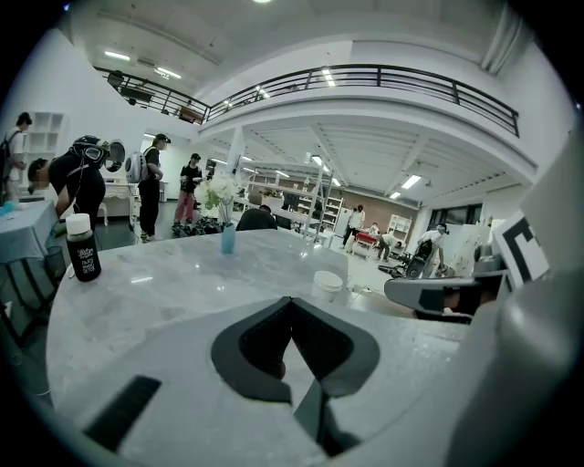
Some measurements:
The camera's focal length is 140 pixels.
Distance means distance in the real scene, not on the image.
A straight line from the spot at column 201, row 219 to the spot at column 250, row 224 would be 2.03 m long.
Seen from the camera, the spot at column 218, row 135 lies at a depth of 3.24 m.
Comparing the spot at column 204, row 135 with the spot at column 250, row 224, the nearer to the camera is the spot at column 250, row 224.
